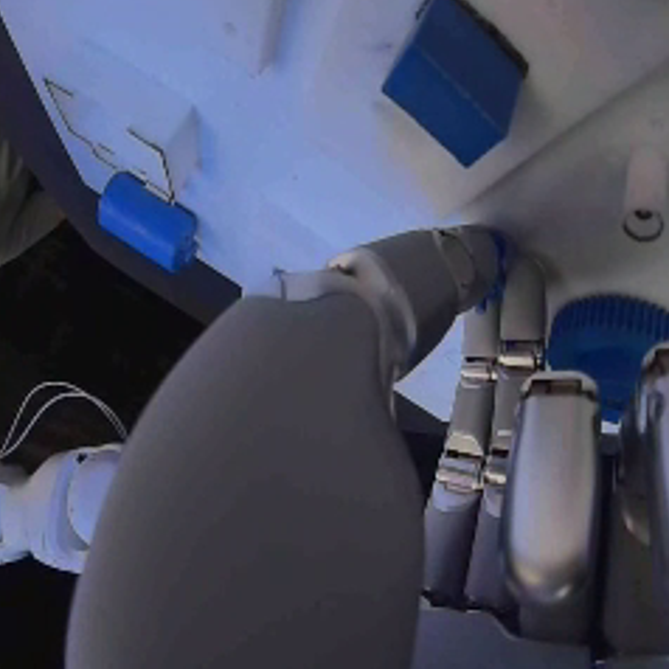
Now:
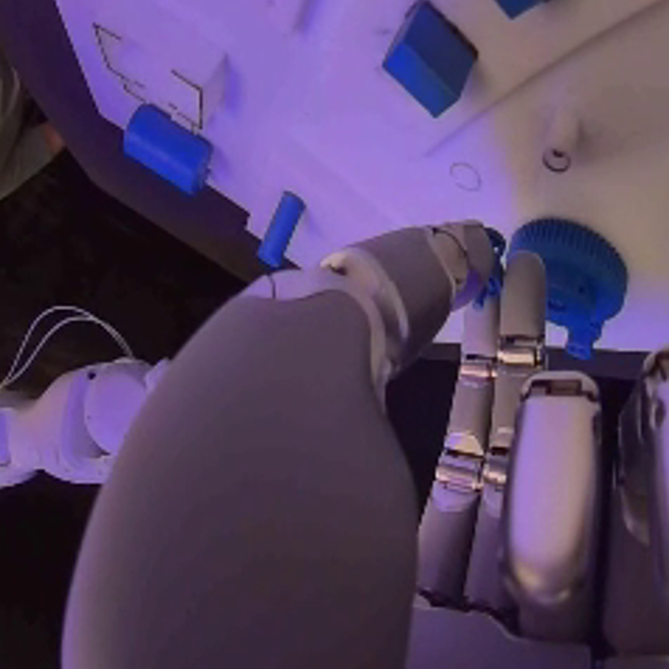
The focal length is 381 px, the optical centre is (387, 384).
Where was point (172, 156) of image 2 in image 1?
[148, 229]
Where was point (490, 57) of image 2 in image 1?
[545, 74]
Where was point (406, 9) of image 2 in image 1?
[416, 7]
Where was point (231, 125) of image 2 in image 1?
[212, 192]
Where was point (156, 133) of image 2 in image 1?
[128, 203]
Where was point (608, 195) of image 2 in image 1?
out of view
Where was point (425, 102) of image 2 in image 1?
[451, 145]
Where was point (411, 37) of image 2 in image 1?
[427, 43]
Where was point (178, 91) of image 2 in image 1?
[140, 154]
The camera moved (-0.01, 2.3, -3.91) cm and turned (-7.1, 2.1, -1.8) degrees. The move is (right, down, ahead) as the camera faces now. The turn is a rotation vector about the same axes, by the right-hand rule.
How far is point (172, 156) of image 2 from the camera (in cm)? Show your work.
In image 1: (148, 229)
Lens distortion: too large to triangulate
Estimated depth ≈ 22.2 cm
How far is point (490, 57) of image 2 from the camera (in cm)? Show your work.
In image 1: (545, 74)
Lens distortion: too large to triangulate
Estimated depth ≈ 9.4 cm
